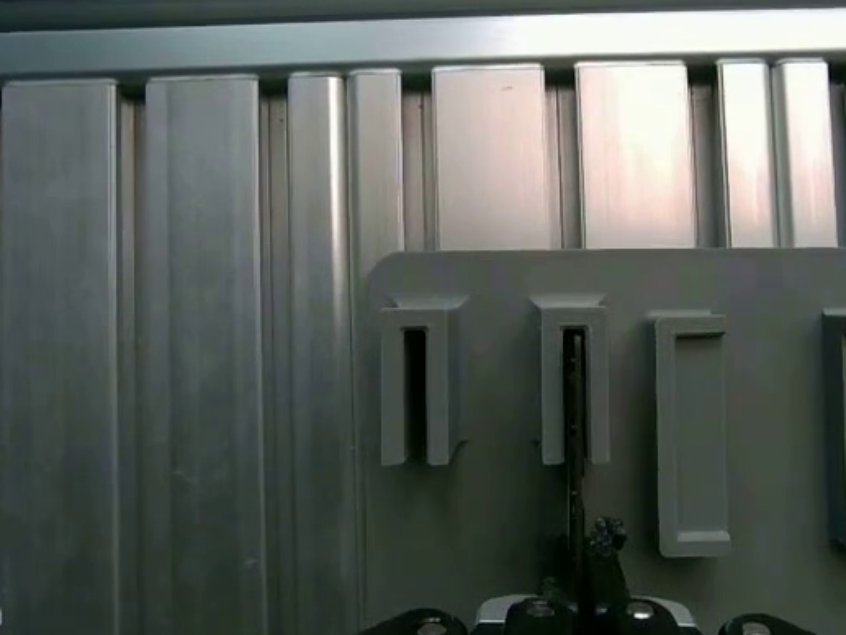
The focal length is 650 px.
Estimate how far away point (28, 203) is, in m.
0.174
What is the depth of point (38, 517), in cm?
17.1
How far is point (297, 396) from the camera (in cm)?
17.4
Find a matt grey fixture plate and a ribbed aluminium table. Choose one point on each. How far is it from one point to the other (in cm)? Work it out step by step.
Matt grey fixture plate: at (766, 589), depth ≈ 16.8 cm
Ribbed aluminium table: at (490, 148), depth ≈ 17.7 cm
Offset across the image ≈ 13.7 cm
Depth offset = 17.7 − 16.8 = 0.9 cm
Distance = √(offset across the image² + depth offset²) = √(13.7² + 0.9²) = 13.7 cm
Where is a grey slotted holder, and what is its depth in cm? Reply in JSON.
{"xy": [573, 316], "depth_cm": 15.1}
